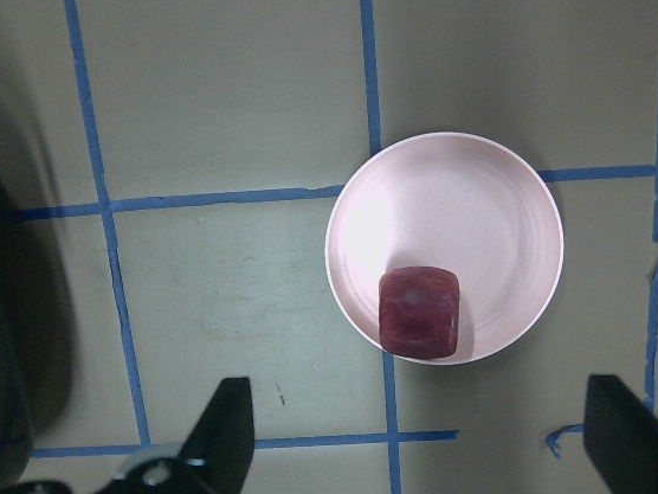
[request] Where does the plate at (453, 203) sit, left or right, with respect to the gripper? Reply in plain English.
[reply] right
[request] Tell me the distance from the viewpoint to the plate. Reply in plain English.
[reply] 471 millimetres from the camera.
[request] From the end effector's own viewpoint, up or down to point at the plate? Reply in plain English.
[reply] Head up to aim at the plate.
